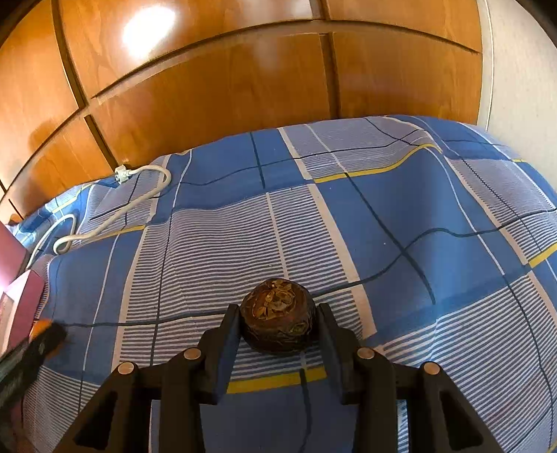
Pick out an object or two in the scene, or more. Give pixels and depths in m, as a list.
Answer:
- brown fruit [277, 317]: 0.099 m

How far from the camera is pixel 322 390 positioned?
0.089 meters

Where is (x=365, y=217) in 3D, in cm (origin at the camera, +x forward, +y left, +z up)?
(16.6, -6.6, 0.8)

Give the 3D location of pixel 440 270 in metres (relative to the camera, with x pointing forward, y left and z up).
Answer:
(0.107, -0.095, -0.023)

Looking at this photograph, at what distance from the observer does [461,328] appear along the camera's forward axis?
80 millimetres

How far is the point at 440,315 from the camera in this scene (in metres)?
0.089

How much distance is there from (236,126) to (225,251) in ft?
0.791

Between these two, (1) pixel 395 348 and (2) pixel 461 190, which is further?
(2) pixel 461 190

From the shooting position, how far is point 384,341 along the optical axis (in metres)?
0.096

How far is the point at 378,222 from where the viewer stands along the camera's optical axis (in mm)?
160

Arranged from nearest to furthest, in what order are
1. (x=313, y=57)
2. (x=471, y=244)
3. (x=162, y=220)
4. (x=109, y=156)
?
(x=471, y=244) → (x=162, y=220) → (x=313, y=57) → (x=109, y=156)

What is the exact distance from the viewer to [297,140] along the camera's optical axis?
274mm

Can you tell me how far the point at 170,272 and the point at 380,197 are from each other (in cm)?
18.1

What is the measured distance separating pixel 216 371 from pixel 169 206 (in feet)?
0.639

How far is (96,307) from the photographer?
14.6 centimetres

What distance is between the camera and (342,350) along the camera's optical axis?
0.239 ft

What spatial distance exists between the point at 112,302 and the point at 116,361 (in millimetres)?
56

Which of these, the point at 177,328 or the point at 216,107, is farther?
the point at 216,107
